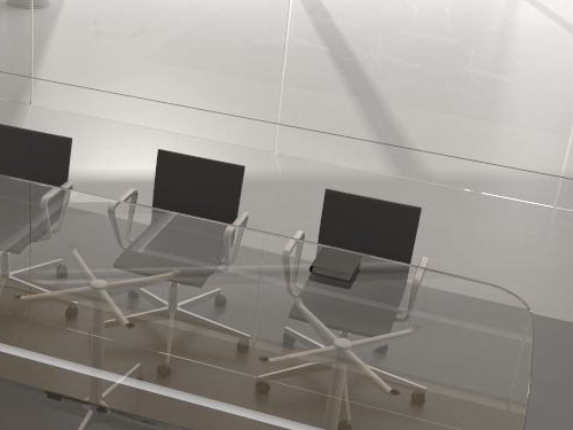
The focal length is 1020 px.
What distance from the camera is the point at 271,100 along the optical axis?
6870 millimetres

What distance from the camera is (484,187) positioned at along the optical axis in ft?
22.0

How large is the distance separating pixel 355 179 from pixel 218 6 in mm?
1465

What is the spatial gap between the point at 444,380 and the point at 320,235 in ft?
4.28

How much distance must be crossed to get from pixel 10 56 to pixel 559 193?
12.9 ft

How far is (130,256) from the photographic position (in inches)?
151

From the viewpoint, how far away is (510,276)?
5660mm

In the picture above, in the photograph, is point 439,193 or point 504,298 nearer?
point 504,298

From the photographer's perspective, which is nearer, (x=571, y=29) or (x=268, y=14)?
(x=571, y=29)

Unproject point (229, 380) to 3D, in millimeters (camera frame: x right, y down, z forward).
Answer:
(-178, 514, 3171)

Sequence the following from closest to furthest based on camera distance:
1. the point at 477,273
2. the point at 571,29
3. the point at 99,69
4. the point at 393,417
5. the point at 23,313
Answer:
the point at 393,417 → the point at 23,313 → the point at 477,273 → the point at 571,29 → the point at 99,69

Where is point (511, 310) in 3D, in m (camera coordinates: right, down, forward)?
(0.82, 0.35, 3.79)

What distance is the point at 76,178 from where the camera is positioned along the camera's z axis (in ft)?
20.5

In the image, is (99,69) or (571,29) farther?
(99,69)

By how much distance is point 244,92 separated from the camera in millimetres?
6897

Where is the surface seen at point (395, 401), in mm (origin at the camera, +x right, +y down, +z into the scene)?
(336, 575, 3167)

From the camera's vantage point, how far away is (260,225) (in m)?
5.92

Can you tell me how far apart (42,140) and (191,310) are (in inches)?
62.4

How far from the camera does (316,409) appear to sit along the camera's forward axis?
3080 millimetres

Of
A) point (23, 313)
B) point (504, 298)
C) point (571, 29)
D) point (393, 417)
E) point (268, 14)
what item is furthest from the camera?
point (268, 14)

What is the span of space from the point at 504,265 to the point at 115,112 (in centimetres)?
302

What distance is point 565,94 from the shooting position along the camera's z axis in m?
6.34

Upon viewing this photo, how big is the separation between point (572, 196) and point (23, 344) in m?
4.31
